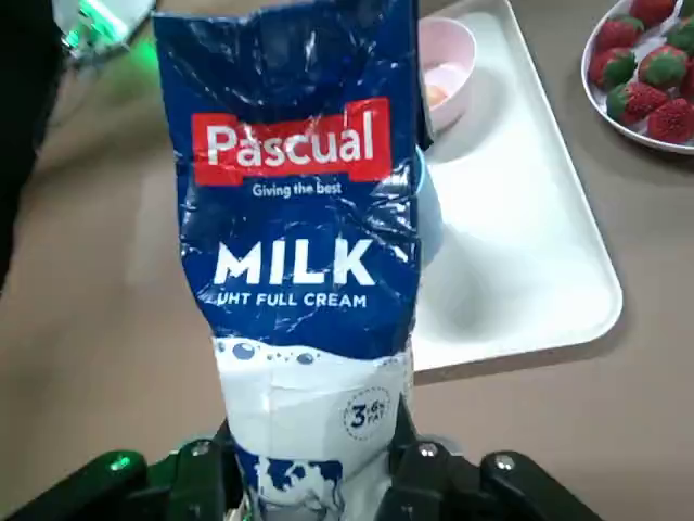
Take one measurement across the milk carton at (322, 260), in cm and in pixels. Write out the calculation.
Physical size: about 5.5 cm
Edge pixels: (183, 268), (419, 256)
Apparent size = sqrt((419 - 183)^2 + (268 - 256)^2) = 236 px
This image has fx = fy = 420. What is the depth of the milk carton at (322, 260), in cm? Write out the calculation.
Distance from the camera = focal length * physical size / apparent size = 420 * 5.5 / 236 = 9.8 cm
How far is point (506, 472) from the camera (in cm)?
9.6
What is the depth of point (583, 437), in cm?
27.9
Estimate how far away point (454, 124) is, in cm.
40.8
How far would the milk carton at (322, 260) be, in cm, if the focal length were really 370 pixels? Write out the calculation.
Distance from the camera = focal length * physical size / apparent size = 370 * 5.5 / 236 = 8.6 cm
